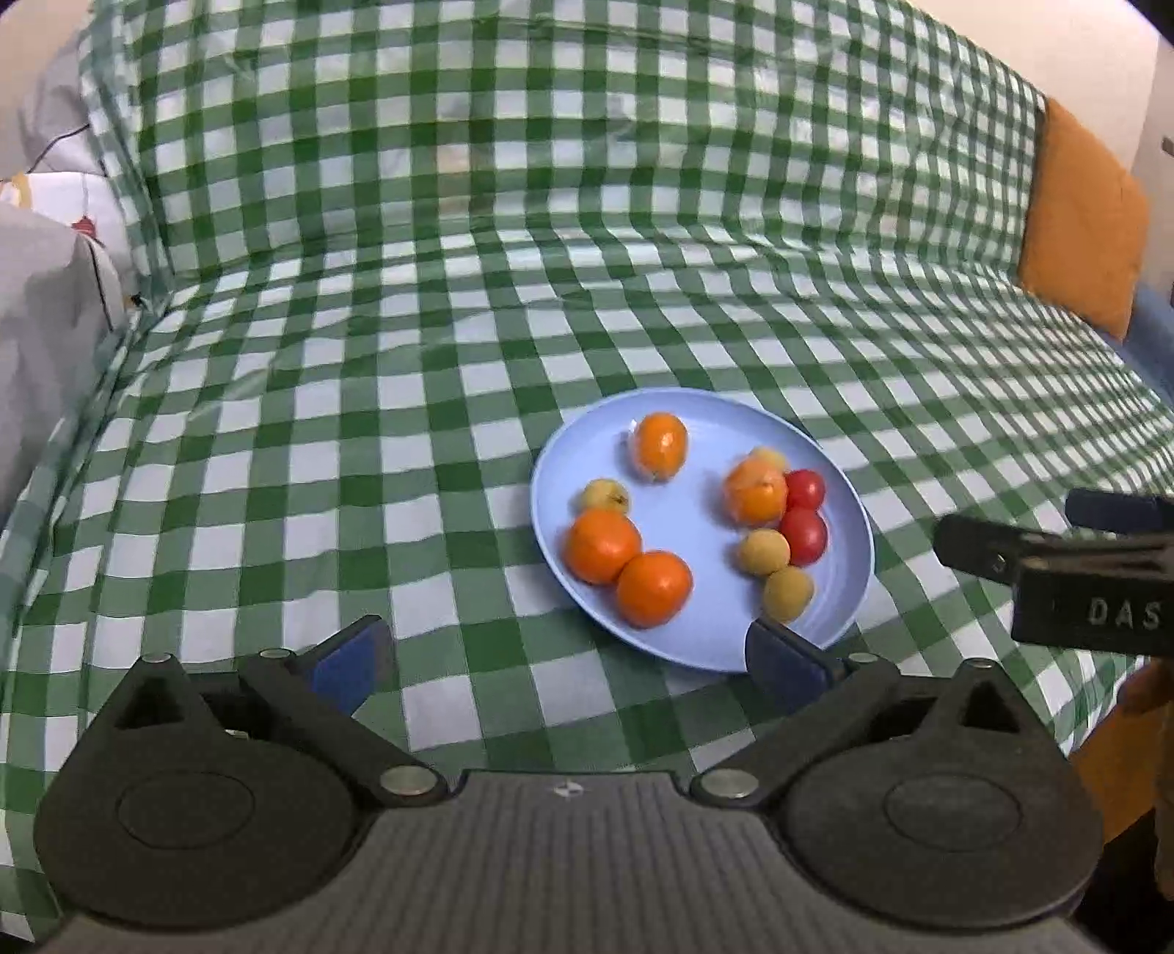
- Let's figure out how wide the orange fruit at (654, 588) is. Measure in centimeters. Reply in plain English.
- The orange fruit at (654, 588) is roughly 3.9 cm across.
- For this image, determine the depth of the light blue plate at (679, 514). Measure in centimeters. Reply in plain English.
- In this image, the depth of the light blue plate at (679, 514) is roughly 32.0 cm.
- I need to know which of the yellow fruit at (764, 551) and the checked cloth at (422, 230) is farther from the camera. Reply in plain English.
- Of the yellow fruit at (764, 551) and the checked cloth at (422, 230), the one sitting further away is the checked cloth.
